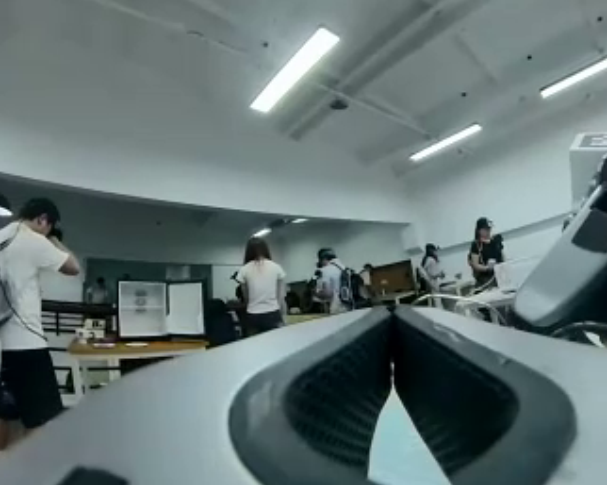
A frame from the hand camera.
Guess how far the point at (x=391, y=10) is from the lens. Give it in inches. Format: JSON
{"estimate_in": 84.6}
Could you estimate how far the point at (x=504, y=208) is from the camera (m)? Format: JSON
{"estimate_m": 3.877}
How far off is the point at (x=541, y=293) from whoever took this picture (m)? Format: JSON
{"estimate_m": 0.104}
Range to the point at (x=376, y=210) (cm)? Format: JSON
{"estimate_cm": 485.1}
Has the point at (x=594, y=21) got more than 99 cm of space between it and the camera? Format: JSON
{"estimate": true}
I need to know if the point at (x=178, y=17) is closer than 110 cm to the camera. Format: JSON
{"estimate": false}
